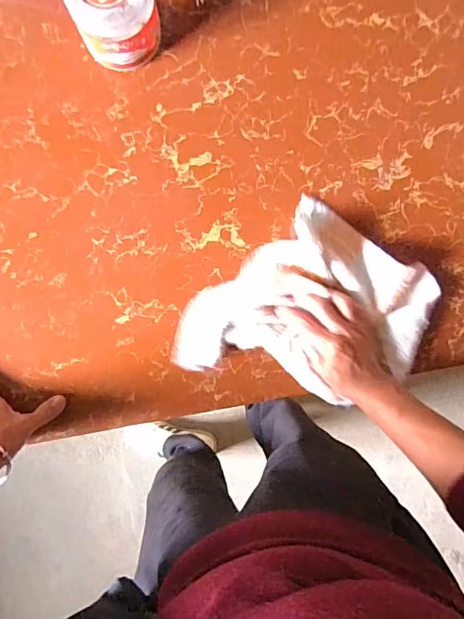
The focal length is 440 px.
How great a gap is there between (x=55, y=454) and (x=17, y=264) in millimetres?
793

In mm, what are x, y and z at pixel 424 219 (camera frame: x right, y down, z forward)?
(229, -106, 529)

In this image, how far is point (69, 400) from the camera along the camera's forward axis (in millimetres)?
518

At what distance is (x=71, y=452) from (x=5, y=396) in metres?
0.704

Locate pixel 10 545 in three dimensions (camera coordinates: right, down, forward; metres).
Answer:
(-0.587, 0.624, 1.140)

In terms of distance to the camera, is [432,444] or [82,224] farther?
[82,224]

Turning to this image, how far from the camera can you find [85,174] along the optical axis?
0.511 m

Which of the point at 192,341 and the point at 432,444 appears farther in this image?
the point at 192,341

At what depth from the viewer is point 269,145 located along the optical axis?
0.518m

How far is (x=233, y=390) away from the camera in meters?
0.529

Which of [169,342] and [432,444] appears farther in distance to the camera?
[169,342]

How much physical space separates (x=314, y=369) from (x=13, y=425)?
0.338 meters

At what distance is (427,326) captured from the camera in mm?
534

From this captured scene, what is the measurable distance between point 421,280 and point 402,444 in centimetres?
19.3

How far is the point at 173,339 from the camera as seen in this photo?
1.713ft

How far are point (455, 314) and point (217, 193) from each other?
320 mm

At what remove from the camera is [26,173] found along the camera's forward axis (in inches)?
20.03

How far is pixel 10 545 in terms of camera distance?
1.140 m

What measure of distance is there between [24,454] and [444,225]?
109.5 cm

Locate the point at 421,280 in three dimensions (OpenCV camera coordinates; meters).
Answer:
(0.221, -0.034, 0.518)

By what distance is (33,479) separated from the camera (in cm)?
113.8
